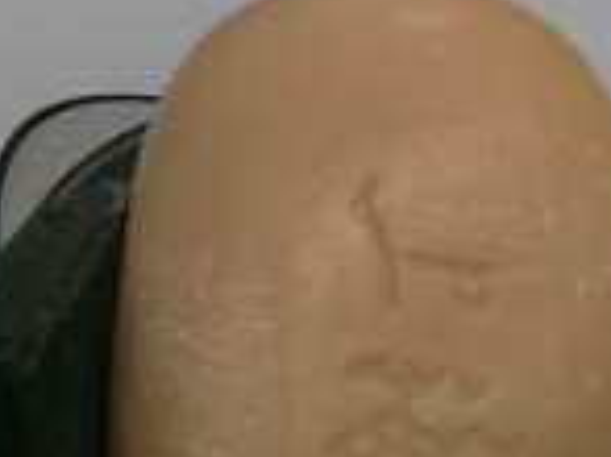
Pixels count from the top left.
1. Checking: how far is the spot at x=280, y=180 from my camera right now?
0.081 m
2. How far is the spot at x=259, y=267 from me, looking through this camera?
0.078 m
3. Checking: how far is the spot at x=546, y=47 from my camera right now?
0.093 m
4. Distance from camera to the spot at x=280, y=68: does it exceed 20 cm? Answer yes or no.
no
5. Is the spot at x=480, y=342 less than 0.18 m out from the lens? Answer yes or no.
yes
